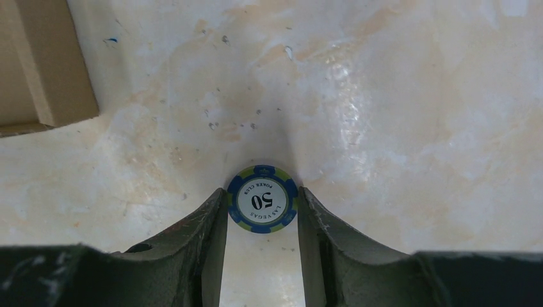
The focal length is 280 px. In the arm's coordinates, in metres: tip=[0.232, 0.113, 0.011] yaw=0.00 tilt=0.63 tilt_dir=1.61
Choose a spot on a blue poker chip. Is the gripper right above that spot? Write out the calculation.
Blue poker chip: at (262, 188)
Where the gripper would land: (264, 193)
Offset right in the picture: about -0.001 m
Offset up in the picture: about 0.003 m
Picture right, in the arm's axes = (cos(yaw), sin(yaw)) = (cos(0.00), sin(0.00)) = (1.000, 0.000)
Picture up, in the arm's axes = (-sin(yaw), cos(yaw)) = (0.000, 1.000)
Move = offset right * picture right + offset up * picture up = -0.001 * (1.000, 0.000) + 0.003 * (0.000, 1.000) = (-0.001, 0.003) m
Target = tip + move = (0.232, 0.113) + (-0.001, 0.003) = (0.231, 0.116) m
Distance to move = sqrt((-0.001)^2 + 0.003^2) = 0.003 m
Lined up (within 0.02 m)? 0.003 < 0.02, so yes
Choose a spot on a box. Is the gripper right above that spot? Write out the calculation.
Box: at (48, 100)
Where the gripper would land: (264, 193)
Offset right in the picture: about -0.083 m
Offset up in the picture: about 0.050 m
Picture right, in the arm's axes = (cos(yaw), sin(yaw)) = (cos(0.00), sin(0.00)) = (1.000, 0.000)
Picture up, in the arm's axes = (-sin(yaw), cos(yaw)) = (0.000, 1.000)
Move = offset right * picture right + offset up * picture up = -0.083 * (1.000, 0.000) + 0.050 * (0.000, 1.000) = (-0.083, 0.050) m
Target = tip + move = (0.232, 0.113) + (-0.083, 0.050) = (0.149, 0.163) m
Distance to move = sqrt((-0.083)^2 + 0.050^2) = 0.097 m
Lined up (within 0.02 m)? 0.097 >= 0.02, so no
